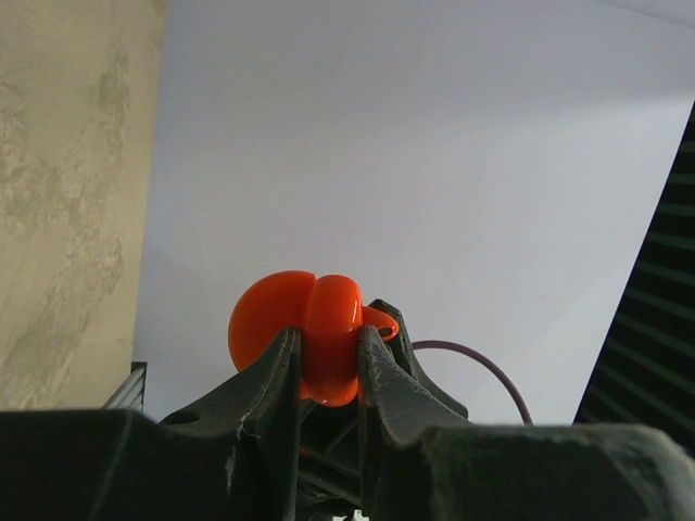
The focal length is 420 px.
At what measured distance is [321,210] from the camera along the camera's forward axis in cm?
69.9

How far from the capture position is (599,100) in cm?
73.5

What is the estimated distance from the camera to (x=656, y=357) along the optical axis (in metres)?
2.223

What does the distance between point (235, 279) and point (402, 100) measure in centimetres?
40.2

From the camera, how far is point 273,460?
0.077 meters

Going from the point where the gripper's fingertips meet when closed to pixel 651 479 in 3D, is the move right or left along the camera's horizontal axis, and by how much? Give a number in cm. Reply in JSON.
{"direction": "right", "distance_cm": 3.0}

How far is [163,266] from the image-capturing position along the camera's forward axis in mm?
677

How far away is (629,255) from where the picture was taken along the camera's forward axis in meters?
0.808

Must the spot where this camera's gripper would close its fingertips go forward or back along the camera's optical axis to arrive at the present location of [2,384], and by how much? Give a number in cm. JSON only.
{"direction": "forward", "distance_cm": 19.8}

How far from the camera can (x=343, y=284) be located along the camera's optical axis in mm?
150

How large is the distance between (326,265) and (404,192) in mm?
180

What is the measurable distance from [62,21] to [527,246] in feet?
2.374

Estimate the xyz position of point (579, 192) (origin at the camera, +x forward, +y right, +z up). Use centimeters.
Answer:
(76.6, 41.4, 13.1)

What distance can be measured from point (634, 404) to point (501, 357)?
2.019m

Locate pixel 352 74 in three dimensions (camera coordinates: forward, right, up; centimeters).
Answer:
(66.8, -0.1, 30.2)

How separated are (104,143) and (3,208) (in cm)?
17.6

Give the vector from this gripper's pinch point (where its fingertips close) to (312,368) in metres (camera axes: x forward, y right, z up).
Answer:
(-0.012, -0.005, -0.009)

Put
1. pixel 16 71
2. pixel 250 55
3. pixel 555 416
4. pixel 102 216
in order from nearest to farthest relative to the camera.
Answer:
pixel 16 71, pixel 102 216, pixel 250 55, pixel 555 416

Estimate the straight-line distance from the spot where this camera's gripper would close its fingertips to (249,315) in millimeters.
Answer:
32

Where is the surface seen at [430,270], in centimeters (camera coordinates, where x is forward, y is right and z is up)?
(74.9, 13.7, -1.2)

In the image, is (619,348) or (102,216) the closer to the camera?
(102,216)

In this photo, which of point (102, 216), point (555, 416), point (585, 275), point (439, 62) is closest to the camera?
point (102, 216)

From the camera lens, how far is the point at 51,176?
0.371 m

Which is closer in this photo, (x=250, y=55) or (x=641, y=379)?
(x=250, y=55)

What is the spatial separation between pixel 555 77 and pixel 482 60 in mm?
135

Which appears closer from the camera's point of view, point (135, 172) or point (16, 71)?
point (16, 71)

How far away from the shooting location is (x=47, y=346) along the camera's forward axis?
408 millimetres
